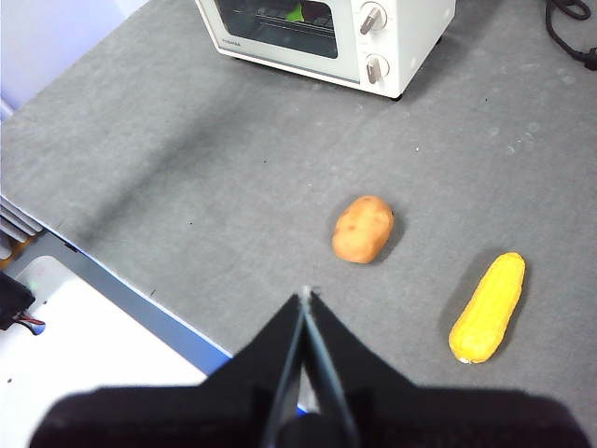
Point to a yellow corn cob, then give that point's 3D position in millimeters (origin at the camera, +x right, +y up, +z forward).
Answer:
(487, 306), at (180, -84, 419)

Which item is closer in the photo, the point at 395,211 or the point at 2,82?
the point at 395,211

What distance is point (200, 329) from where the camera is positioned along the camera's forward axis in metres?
0.513

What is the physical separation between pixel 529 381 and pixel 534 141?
31.5cm

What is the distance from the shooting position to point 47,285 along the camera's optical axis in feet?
1.931

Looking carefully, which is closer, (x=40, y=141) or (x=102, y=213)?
(x=102, y=213)

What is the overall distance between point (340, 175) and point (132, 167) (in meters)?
0.343

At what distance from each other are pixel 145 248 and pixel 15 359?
0.205 meters

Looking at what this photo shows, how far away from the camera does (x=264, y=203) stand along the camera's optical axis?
0.596 metres

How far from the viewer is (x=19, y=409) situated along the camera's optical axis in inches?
19.52

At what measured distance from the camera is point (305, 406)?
36.3 centimetres

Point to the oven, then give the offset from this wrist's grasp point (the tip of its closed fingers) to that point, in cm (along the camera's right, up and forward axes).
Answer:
[410, 28], offset (14.1, 28.6, 43.2)

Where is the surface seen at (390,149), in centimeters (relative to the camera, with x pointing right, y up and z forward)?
(12.1, 10.4, 60.3)

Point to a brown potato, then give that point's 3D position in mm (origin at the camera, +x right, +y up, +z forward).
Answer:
(363, 229), at (66, -8, 480)

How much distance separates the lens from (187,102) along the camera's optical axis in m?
0.748

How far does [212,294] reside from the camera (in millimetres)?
534

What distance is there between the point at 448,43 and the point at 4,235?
5.383ft

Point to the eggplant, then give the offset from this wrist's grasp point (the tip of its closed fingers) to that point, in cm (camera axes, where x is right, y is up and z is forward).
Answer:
[296,14], offset (-1.4, 32.2, 46.7)

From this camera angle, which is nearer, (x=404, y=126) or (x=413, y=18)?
(x=413, y=18)

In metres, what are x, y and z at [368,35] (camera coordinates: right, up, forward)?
(0.082, 0.244, 0.550)

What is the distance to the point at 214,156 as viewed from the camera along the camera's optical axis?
664 mm
